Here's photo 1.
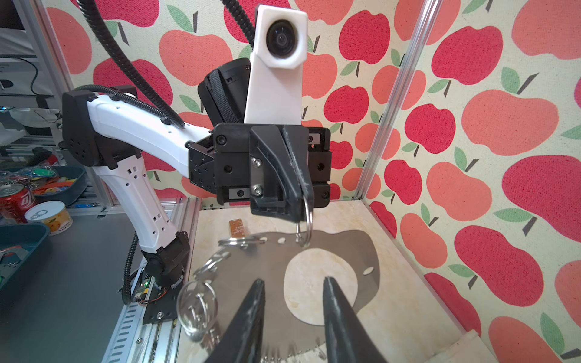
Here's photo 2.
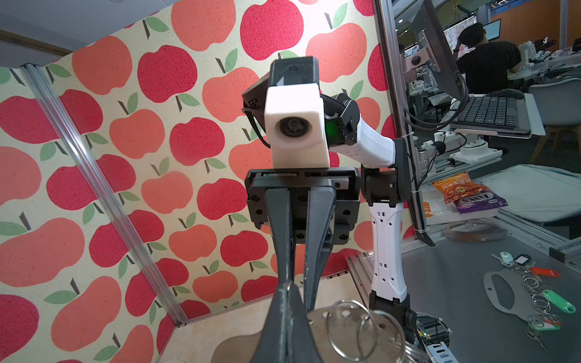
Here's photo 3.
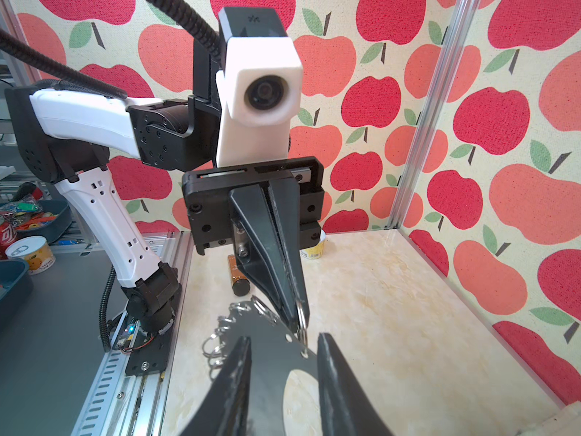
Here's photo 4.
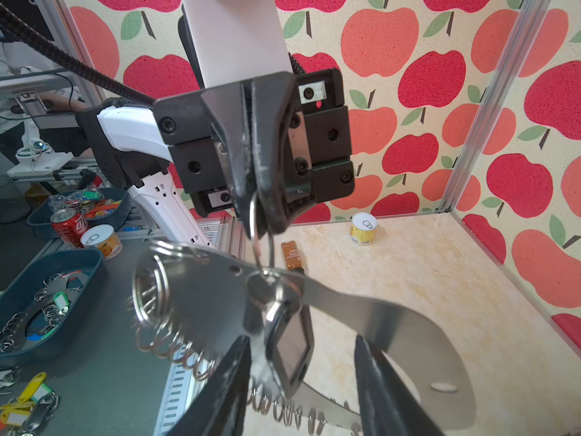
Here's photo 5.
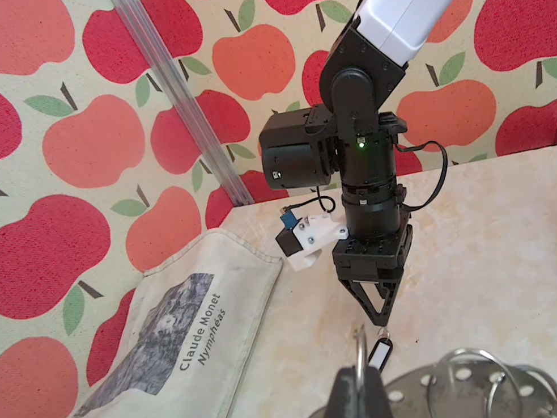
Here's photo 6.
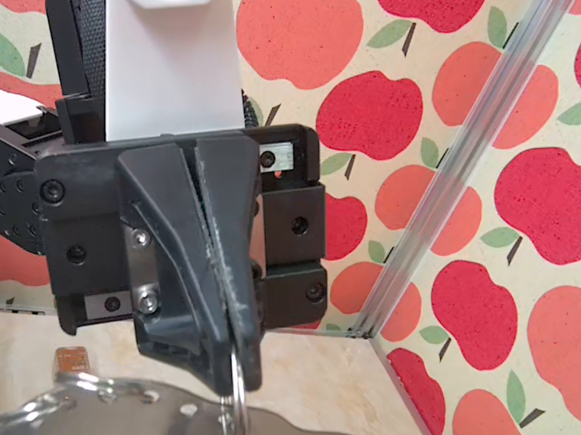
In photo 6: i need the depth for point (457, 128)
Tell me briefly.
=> Point (457, 128) sits about 925 mm away.
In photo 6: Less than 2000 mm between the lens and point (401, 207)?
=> Yes
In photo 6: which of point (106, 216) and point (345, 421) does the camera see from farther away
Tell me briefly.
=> The farther one is point (345, 421).
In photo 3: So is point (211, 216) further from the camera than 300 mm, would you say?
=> No
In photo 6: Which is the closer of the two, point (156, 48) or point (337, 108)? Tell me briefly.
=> Point (156, 48), by the look of it.
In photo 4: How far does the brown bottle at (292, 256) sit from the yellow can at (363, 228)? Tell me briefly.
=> ~223 mm
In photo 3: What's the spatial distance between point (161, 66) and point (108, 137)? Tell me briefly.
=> Estimated: 405 mm.
